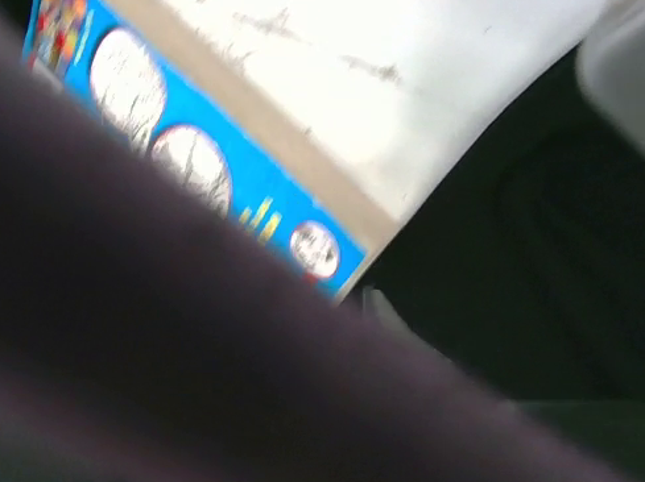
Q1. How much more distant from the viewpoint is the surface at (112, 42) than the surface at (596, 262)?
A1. 1.8 inches

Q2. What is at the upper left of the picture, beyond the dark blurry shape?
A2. It is a bright blue printed strip with white round pictures and some yellow marks on it.

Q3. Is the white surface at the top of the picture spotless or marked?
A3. It is marked, with some dark smudges or scuffs on it.

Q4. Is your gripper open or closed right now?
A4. I can't tell, because no pair of fingers or jaws can be clearly made out in this view.

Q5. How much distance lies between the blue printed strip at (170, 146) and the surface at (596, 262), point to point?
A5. 6.8 inches

